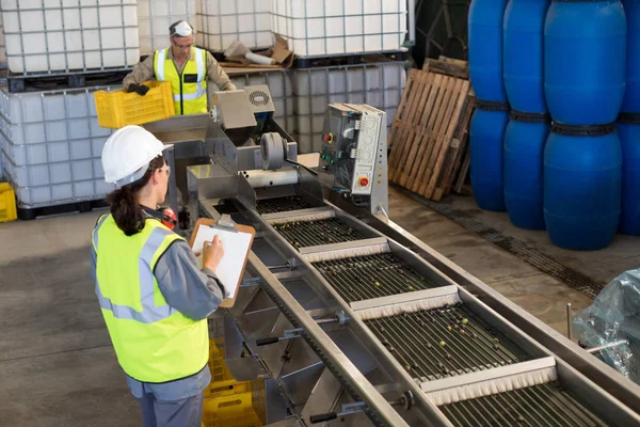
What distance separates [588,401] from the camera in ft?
9.75

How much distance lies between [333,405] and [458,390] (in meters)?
0.52

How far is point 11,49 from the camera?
7906 millimetres

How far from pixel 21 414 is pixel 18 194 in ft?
13.0

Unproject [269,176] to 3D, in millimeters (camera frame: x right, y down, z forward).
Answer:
(-318, -231, 5402)

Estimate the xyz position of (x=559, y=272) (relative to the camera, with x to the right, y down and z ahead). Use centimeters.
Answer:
(187, 46, 670)

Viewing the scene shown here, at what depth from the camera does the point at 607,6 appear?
6.65 meters

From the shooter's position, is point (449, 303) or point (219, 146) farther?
point (219, 146)

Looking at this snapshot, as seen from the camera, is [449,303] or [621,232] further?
[621,232]

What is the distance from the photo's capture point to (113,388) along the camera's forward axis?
5203 millimetres

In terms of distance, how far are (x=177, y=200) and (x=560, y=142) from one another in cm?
312

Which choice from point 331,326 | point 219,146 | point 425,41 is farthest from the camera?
point 425,41

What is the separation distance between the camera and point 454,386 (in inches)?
121

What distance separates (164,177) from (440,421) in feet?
4.27

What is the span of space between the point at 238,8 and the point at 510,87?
3444 mm

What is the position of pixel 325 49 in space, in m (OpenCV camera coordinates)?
(0.06, -1.66, 8.72)

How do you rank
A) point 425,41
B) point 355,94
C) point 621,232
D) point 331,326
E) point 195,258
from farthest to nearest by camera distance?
1. point 425,41
2. point 355,94
3. point 621,232
4. point 331,326
5. point 195,258

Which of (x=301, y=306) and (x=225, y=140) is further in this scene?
(x=225, y=140)

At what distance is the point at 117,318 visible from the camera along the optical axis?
10.2 feet

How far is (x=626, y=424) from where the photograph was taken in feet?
9.04

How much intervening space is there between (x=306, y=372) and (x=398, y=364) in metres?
0.51

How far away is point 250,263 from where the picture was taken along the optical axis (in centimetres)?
445

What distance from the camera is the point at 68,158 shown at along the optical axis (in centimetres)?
837
